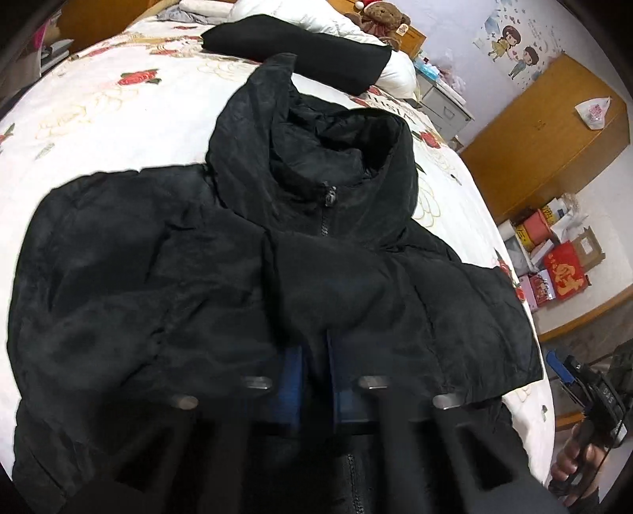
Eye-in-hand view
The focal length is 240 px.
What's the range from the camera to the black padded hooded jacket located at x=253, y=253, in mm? 142 mm
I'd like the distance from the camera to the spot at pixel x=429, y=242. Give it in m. 0.27 m
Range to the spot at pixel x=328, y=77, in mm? 524 mm
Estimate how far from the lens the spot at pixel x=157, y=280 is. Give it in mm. 107 mm
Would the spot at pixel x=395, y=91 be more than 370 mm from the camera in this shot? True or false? true
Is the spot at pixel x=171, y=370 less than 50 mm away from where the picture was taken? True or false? false
